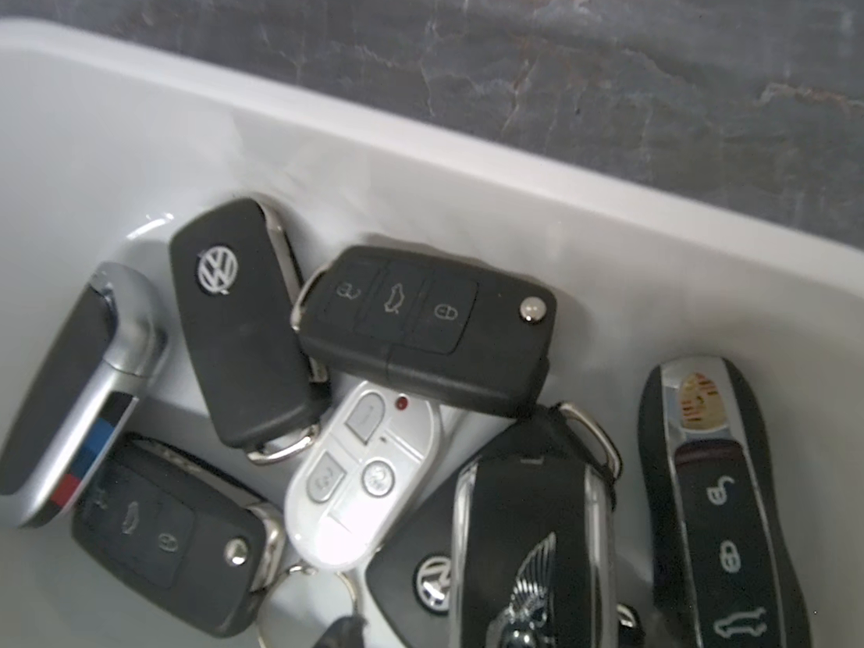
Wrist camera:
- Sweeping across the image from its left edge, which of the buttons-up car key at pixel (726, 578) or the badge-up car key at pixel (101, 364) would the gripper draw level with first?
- The badge-up car key.
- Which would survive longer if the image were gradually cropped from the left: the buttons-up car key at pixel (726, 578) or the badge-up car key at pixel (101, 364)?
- The buttons-up car key.
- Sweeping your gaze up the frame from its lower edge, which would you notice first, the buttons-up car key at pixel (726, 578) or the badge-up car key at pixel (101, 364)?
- The buttons-up car key.
